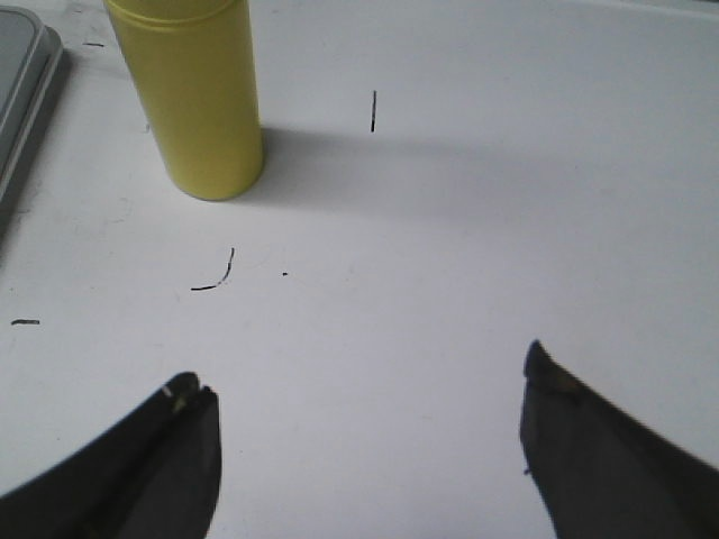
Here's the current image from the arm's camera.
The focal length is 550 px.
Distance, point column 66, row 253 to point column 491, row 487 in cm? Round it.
about 28 centimeters
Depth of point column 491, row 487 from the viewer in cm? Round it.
about 30 centimeters
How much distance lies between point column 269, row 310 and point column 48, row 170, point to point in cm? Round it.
about 17 centimeters
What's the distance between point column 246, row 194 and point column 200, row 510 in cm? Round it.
about 28 centimeters
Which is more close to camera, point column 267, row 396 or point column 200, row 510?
point column 200, row 510
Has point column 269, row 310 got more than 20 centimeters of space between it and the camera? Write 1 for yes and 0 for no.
1
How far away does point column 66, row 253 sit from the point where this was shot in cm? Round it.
about 34 centimeters
